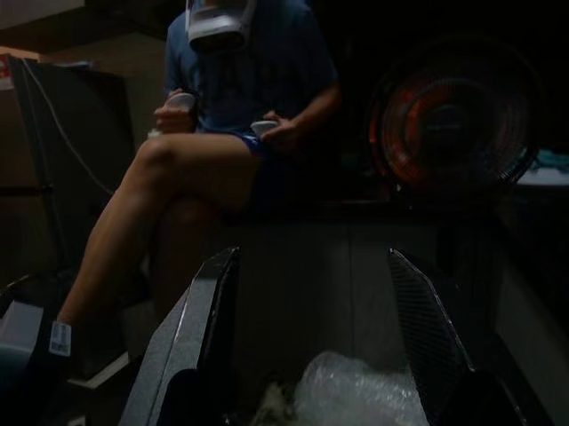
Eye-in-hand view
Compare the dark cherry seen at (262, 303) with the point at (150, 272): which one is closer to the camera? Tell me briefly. No dark cherry in view, so I can't say.
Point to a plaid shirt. I don't see the plaid shirt anywhere in the frame.
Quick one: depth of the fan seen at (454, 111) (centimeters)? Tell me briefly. Close to 71.4 cm.
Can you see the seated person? yep
